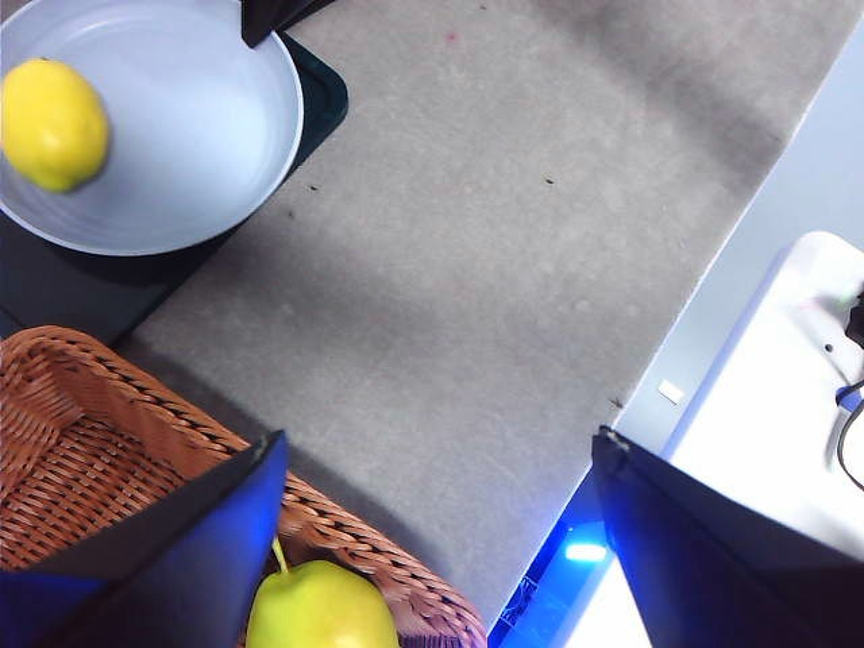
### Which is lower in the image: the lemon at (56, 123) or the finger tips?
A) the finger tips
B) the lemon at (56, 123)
A

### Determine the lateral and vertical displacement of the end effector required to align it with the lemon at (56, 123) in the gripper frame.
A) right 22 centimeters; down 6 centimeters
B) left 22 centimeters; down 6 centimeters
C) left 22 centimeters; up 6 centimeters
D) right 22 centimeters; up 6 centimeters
C

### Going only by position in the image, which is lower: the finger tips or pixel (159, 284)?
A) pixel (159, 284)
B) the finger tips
B

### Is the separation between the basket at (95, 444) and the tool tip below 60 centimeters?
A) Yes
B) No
A

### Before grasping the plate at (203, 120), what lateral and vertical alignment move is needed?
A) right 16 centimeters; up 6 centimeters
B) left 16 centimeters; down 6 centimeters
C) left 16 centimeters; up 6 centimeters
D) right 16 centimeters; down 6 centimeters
C

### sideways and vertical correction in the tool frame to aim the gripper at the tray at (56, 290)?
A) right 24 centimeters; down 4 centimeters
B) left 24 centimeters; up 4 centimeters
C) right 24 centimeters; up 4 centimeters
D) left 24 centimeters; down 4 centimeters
D

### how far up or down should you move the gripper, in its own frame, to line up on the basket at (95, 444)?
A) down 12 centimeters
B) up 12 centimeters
A

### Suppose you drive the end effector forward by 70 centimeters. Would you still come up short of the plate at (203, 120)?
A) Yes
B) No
B

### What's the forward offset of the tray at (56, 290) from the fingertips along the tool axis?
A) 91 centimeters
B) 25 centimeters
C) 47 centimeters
B

